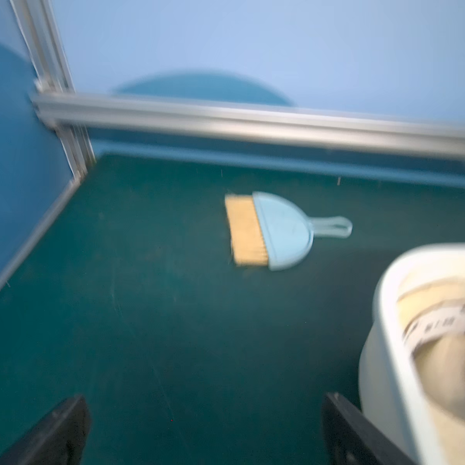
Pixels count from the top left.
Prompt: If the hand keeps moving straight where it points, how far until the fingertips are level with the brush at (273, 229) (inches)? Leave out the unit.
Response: 8.6

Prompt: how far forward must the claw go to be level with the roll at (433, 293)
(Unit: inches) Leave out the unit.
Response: 3.4

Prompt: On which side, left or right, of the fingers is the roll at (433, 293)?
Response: right

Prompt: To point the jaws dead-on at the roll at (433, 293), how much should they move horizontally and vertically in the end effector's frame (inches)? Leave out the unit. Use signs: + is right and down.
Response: (6.4, 1.0)

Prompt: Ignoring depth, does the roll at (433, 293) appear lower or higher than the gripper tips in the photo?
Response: higher

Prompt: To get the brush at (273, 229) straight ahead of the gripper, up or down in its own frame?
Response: down

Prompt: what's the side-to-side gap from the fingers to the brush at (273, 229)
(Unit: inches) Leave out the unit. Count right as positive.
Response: 3.1

